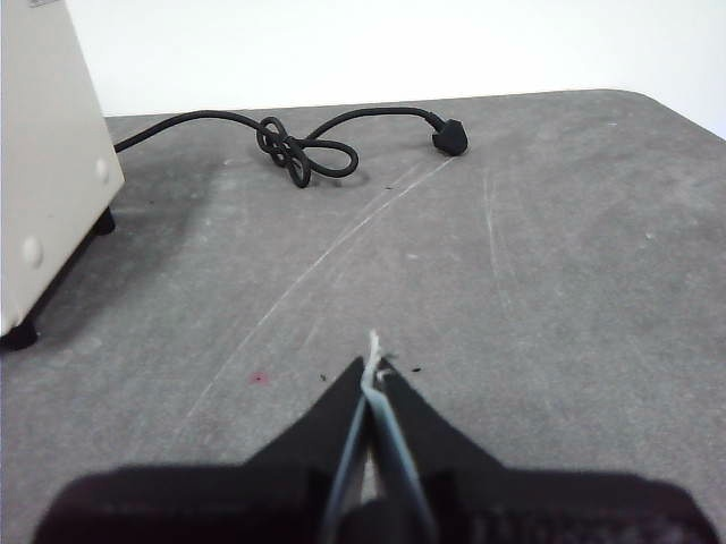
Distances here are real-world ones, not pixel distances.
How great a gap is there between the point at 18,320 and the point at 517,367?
28.1cm

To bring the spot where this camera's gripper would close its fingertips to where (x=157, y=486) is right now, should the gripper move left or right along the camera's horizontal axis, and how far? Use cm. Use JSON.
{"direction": "left", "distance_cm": 2.3}

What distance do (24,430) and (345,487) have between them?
0.817 feet

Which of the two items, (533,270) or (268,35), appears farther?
(268,35)

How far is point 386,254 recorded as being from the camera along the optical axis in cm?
38.6

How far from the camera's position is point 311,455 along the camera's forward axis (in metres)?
0.081

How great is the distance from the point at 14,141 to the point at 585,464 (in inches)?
13.57

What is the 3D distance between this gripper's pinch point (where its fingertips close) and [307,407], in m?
0.145

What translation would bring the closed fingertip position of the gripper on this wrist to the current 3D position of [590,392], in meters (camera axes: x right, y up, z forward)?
(0.114, -0.038, 0.134)

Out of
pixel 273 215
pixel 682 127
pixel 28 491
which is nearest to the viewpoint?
pixel 28 491

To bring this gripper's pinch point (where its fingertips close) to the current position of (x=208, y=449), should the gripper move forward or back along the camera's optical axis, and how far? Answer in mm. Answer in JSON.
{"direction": "forward", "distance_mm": 115}

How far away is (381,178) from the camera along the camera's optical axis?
50.0 cm

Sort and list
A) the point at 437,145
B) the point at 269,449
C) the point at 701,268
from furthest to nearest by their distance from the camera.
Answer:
1. the point at 437,145
2. the point at 701,268
3. the point at 269,449

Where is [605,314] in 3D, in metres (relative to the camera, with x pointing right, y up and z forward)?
(0.144, -0.027, 0.318)

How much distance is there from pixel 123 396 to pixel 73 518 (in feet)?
0.829

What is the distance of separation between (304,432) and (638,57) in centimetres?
75.5

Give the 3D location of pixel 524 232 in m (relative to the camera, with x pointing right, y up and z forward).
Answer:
(0.120, 0.030, 0.403)

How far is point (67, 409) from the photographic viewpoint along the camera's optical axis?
0.889 feet

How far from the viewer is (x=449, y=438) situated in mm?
88

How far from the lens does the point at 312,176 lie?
20.12 inches

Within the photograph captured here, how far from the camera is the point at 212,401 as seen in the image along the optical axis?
0.893 feet

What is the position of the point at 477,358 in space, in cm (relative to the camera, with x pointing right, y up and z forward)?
(6.0, -5.0, 29.1)

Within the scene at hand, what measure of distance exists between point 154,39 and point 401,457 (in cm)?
70.6

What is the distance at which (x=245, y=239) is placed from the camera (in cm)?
41.2

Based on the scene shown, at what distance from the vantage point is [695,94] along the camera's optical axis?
27.66 inches

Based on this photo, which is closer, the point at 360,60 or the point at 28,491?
the point at 28,491
